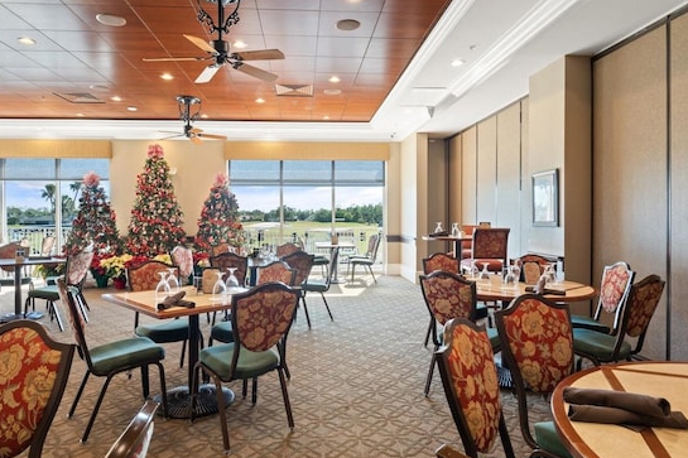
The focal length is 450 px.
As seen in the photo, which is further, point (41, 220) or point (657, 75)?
point (41, 220)

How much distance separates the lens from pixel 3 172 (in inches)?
390

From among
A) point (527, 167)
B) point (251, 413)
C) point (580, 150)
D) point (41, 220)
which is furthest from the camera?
point (41, 220)

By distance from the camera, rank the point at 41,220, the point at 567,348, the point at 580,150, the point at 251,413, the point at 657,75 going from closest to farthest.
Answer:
the point at 567,348 → the point at 251,413 → the point at 657,75 → the point at 580,150 → the point at 41,220

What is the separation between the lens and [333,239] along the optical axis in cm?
834

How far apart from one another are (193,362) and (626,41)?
4982 mm

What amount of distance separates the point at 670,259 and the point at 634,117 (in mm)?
1403

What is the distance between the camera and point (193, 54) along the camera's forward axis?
535 cm

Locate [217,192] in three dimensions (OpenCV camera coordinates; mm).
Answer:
(-2686, -780, 9424)

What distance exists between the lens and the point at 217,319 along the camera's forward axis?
6.02 meters

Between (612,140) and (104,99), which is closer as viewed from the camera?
(612,140)

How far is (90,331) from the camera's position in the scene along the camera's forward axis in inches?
216

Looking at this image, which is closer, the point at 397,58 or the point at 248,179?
the point at 397,58

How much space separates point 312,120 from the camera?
30.2 ft

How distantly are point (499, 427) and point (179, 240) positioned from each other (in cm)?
843

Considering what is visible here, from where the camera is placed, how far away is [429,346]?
4.90 meters

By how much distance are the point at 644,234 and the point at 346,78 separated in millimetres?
4079

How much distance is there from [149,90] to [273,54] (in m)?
3.82

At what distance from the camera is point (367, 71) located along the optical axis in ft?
19.7

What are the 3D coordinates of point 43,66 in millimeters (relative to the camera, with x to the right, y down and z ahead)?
(-3902, -2115, 5639)

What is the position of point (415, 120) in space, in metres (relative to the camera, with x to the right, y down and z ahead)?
(1.40, -2.12, 8.75)

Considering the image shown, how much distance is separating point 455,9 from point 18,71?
18.6 ft

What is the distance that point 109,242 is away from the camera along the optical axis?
8831mm
